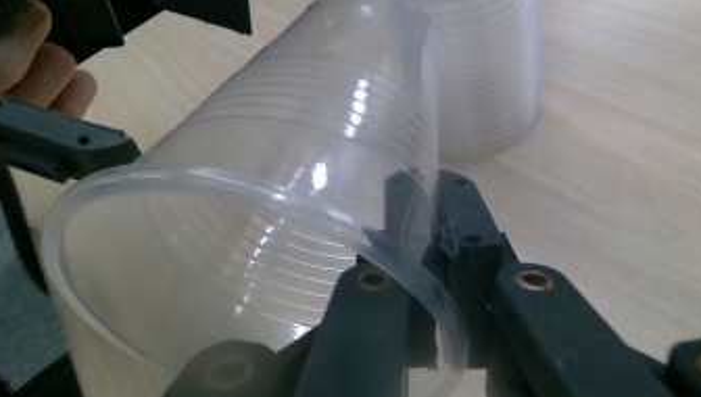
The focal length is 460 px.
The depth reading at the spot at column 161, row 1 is 179 mm.
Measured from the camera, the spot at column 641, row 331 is 166 mm away.
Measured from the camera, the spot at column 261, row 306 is 155 mm away.
